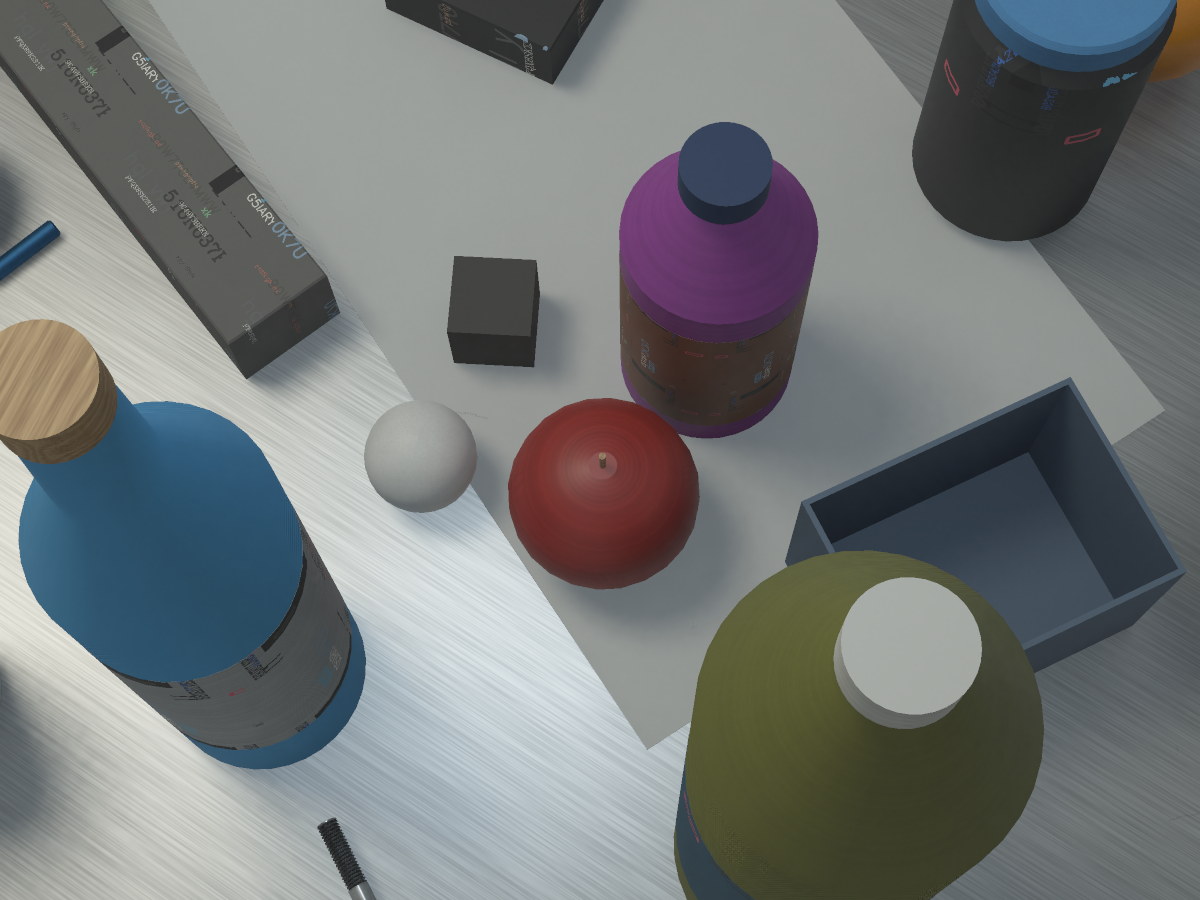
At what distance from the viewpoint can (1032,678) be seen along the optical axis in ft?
1.60

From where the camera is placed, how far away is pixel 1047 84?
26.15 inches

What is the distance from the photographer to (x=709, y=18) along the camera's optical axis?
0.82 metres

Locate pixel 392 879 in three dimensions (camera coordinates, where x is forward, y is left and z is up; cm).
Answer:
(70.4, 7.6, -15.6)

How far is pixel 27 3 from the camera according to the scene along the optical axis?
78.4 cm

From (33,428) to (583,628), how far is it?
324 mm

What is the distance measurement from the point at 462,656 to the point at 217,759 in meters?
0.10

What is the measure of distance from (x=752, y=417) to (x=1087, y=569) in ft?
0.46

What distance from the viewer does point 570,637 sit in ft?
2.40

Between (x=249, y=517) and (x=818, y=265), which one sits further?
(x=818, y=265)

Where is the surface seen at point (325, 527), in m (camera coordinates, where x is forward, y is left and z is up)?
(0.749, 0.106, -0.030)

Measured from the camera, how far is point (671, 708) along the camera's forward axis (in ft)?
2.37

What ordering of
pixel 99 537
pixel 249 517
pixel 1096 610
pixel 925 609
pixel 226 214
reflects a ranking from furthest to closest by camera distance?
pixel 226 214
pixel 1096 610
pixel 249 517
pixel 99 537
pixel 925 609

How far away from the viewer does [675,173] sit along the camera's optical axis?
0.64 m

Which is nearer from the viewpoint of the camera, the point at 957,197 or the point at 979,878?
the point at 979,878

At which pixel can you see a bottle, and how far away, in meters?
(175, 557), 0.519 meters

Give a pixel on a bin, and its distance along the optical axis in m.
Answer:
(1013,522), 0.742 m

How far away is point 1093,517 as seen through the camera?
2.346 feet

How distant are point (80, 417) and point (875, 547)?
374 millimetres
